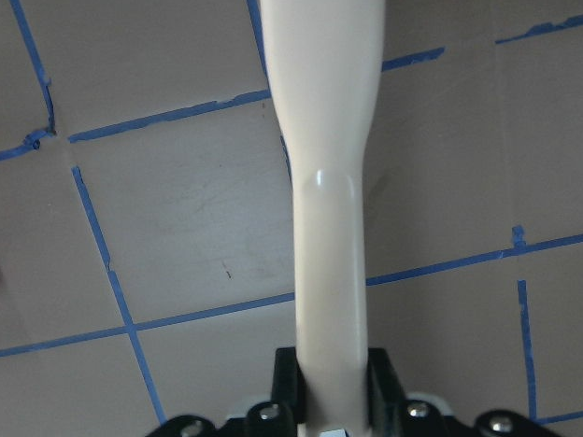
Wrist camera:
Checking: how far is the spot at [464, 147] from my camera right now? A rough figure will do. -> 481 millimetres.
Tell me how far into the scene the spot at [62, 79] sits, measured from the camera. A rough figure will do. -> 475 millimetres.
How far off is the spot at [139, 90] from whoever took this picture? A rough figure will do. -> 476 millimetres.
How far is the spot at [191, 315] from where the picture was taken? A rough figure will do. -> 549 millimetres.
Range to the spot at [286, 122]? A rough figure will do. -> 145 millimetres.
